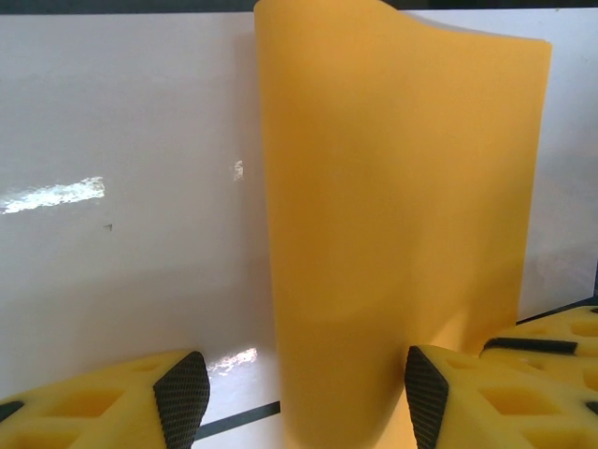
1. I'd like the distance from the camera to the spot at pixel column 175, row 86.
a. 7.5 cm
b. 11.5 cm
a. 7.5 cm
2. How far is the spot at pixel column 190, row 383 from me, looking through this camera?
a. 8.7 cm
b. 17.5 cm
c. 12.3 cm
a. 8.7 cm
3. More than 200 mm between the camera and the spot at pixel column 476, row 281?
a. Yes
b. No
b. No
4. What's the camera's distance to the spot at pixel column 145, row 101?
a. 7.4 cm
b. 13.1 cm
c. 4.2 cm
a. 7.4 cm
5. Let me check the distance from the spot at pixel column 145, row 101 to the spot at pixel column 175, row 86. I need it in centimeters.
0.7 cm.
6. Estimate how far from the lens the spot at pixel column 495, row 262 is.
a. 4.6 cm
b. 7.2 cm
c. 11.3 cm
c. 11.3 cm
